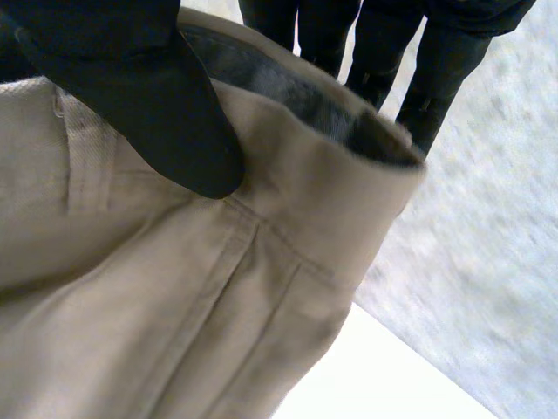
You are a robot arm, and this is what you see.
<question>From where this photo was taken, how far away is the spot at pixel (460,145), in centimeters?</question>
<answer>52.2</answer>
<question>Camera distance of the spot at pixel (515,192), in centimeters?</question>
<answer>49.6</answer>
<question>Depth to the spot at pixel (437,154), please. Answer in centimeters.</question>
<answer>53.8</answer>
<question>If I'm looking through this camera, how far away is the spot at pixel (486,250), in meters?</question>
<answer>0.522</answer>
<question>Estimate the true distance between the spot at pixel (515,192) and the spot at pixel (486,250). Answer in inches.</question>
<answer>3.8</answer>
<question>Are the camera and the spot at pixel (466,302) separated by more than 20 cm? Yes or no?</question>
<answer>yes</answer>
